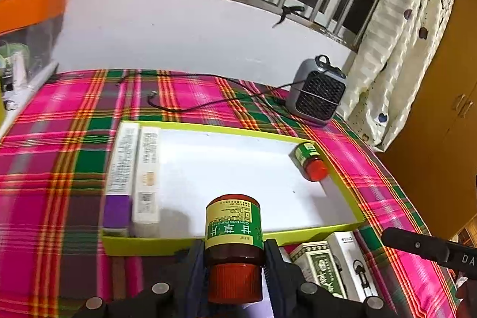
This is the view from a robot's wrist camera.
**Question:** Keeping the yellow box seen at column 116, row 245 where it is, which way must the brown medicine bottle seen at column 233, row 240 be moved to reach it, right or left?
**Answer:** left

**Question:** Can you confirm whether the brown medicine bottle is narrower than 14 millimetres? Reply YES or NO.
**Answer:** NO.

